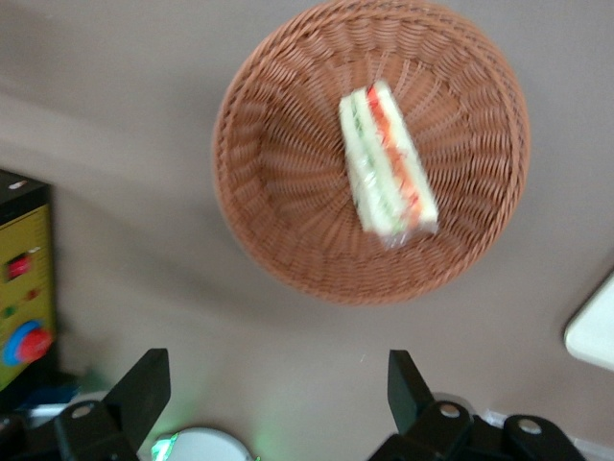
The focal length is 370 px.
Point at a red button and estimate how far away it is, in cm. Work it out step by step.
Position in the image: (36, 341)
Edges: (23, 339), (45, 354)
Size in the image = sqrt((45 - 23)**2 + (354 - 339)**2) = 27 px
True size ~ 3.5 cm
Distance from the camera = focal length * true size / size in the image = 370 * 3.5 / 27 = 48.0 cm
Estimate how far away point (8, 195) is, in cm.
40.4
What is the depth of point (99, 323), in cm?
55.0
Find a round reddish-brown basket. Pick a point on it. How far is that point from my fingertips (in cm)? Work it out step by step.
Where the fingertips would meet: pixel (282, 354), depth ~ 16.3 cm
Round reddish-brown basket: pixel (284, 196), depth ~ 41.6 cm
Ahead = object depth - fingertip depth = 41.6 - 16.3 = 25.3 cm
Right of the fingertips ~ -1.6 cm
Down from the fingertips ~ -9.6 cm
Straight-line distance = sqrt(ahead**2 + right**2 + down**2) = sqrt(25.3**2 + (-1.6)**2 + (-9.6)**2) = 27.1 cm
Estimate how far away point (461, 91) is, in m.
0.346
